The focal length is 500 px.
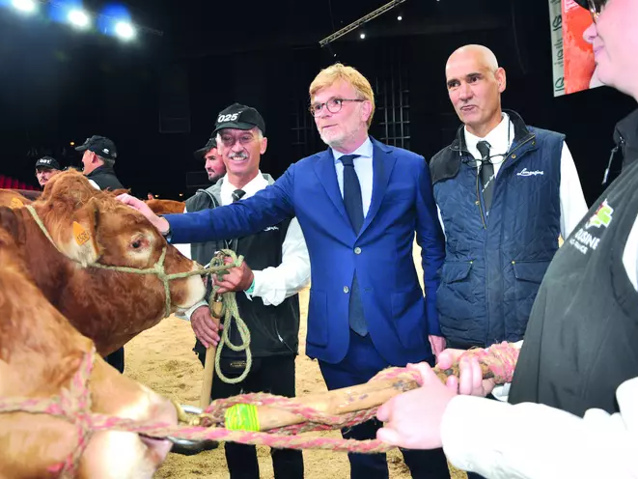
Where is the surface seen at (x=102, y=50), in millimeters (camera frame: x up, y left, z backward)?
(4556, 5216, -12109)

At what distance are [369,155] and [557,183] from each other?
80cm

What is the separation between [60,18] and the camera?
10163mm

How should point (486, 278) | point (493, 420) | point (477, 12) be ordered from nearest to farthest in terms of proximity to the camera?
1. point (493, 420)
2. point (486, 278)
3. point (477, 12)

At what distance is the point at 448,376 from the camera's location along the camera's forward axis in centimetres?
103

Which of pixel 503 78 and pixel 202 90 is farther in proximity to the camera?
pixel 202 90

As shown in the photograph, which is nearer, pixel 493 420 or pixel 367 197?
pixel 493 420

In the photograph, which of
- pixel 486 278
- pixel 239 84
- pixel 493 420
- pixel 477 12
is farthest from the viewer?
pixel 239 84

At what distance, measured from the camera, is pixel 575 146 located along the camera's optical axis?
11.5 meters

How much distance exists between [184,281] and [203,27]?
1088 cm

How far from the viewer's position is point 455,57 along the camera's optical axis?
90.6 inches

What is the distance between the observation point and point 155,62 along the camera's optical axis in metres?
12.8

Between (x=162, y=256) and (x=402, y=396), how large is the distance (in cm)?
121

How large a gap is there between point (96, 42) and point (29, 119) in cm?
253

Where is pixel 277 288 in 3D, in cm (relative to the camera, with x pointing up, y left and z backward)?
(-23, 19, -230)

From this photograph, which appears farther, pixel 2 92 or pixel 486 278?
pixel 2 92

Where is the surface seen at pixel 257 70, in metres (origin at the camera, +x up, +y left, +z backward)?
(4.44, 1.62, -13.14)

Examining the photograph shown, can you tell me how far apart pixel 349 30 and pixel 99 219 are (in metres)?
11.2

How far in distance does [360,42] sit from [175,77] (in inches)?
198

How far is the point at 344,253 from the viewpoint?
211 centimetres

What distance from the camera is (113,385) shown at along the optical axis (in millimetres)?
964

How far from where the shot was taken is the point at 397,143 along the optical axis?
13846mm

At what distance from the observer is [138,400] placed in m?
0.96
